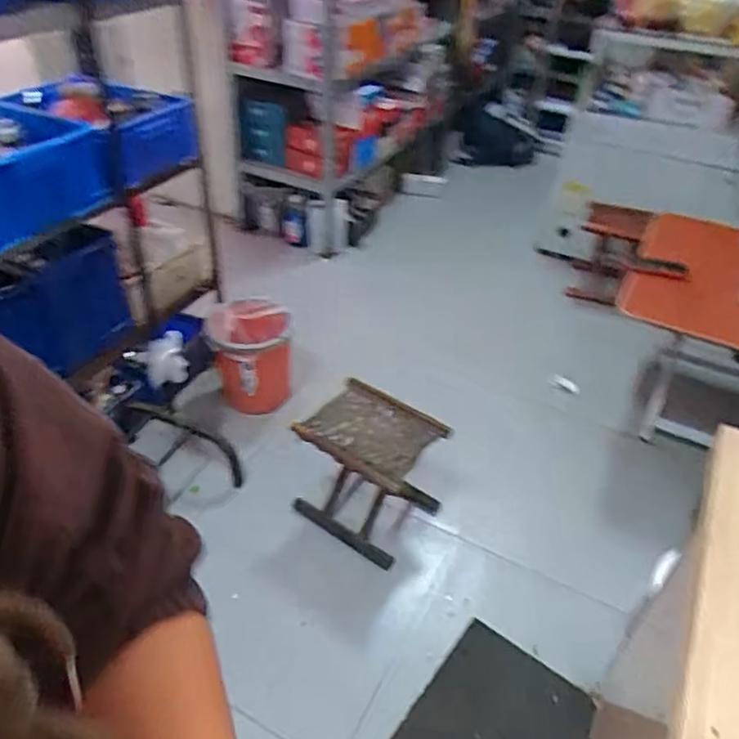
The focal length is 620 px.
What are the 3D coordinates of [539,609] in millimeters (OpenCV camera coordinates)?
(372, 524, 1353)

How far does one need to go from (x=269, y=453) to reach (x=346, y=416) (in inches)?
12.95

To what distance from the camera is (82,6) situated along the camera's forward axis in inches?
48.94

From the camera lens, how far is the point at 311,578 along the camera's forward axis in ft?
4.717

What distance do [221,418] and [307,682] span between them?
76.7cm

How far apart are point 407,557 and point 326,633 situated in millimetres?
254

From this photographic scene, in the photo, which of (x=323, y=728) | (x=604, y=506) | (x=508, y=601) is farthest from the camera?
(x=604, y=506)

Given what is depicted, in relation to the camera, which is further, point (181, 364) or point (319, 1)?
point (319, 1)

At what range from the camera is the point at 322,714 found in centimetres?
120.8

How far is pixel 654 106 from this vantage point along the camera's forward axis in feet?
7.611

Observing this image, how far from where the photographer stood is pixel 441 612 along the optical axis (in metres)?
1.378

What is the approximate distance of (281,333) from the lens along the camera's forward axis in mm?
1706

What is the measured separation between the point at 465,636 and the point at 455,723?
0.180 m

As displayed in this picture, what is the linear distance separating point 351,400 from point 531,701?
0.726 meters

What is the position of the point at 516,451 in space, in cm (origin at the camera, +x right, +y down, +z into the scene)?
(50.2, 28.1, 212.1)

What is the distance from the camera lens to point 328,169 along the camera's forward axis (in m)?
2.451

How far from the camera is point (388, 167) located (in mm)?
2562

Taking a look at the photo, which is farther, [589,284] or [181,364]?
[589,284]

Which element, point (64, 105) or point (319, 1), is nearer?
point (64, 105)

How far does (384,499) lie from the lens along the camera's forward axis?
4.995ft

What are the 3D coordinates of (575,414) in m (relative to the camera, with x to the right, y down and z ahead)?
(0.678, 0.147, 2.043)

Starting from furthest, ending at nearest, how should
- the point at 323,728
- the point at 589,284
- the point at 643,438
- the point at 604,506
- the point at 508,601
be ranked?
the point at 589,284
the point at 604,506
the point at 643,438
the point at 508,601
the point at 323,728

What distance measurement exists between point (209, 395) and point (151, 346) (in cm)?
43.7
